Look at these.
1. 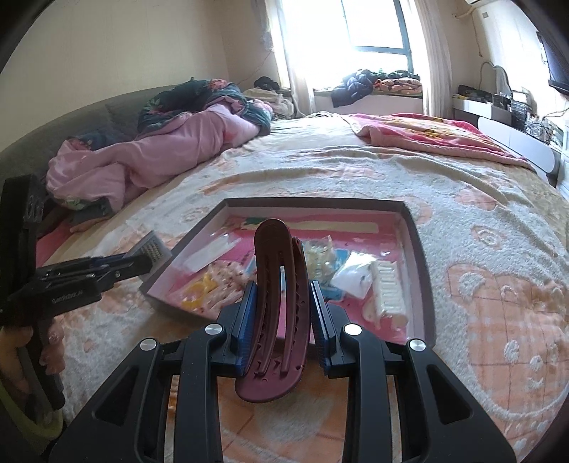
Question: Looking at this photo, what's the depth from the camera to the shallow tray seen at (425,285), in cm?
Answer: The camera is 16.8 centimetres from the shallow tray seen at (425,285).

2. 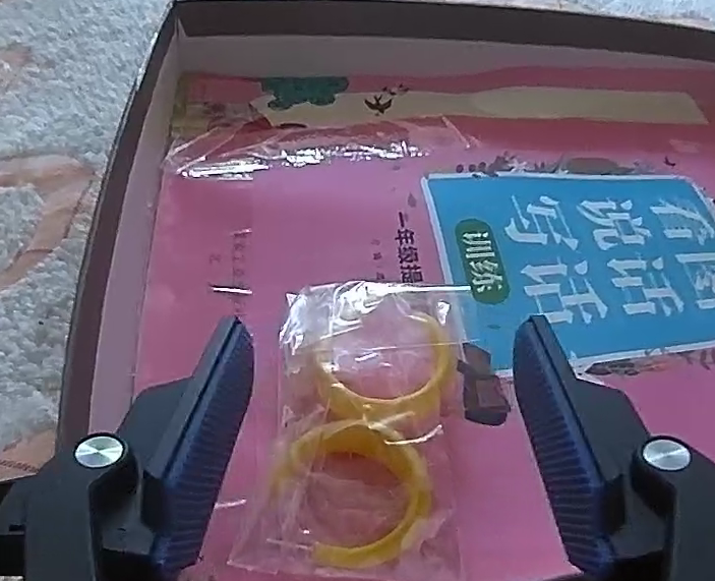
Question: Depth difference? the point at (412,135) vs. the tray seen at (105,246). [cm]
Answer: Estimated 8.5 centimetres.

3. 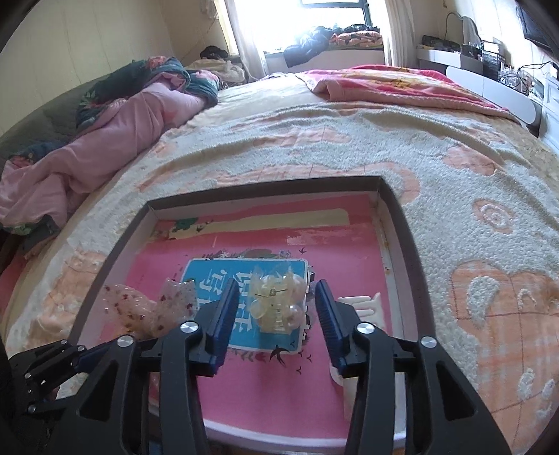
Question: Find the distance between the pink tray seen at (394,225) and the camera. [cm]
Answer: It's roughly 17.4 centimetres from the lens.

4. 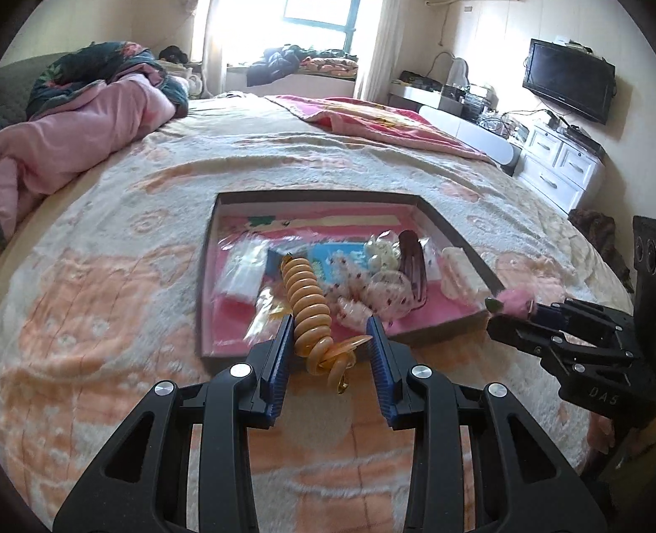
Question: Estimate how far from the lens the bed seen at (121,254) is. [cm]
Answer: Depth: 24.9 centimetres.

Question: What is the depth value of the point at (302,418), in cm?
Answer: 15.6 centimetres.

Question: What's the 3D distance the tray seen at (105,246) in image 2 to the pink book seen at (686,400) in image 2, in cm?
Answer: My estimate is 17.3 centimetres.

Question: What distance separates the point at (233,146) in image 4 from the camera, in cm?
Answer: 53.8 centimetres, roughly.

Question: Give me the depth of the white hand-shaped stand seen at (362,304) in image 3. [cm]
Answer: Somewhere near 11.8 centimetres.

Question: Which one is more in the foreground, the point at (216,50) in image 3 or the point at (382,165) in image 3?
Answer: Looks like the point at (382,165) in image 3.

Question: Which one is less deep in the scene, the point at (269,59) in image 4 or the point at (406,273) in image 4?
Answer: the point at (406,273) in image 4

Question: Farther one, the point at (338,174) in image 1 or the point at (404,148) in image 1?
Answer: The point at (404,148) in image 1 is the farther one.

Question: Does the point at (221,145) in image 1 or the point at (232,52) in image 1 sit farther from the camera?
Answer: The point at (232,52) in image 1 is more distant.

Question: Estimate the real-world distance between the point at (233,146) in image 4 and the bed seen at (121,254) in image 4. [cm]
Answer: approx 39.8 centimetres

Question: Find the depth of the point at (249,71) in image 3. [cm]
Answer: Maybe 194.3 centimetres.

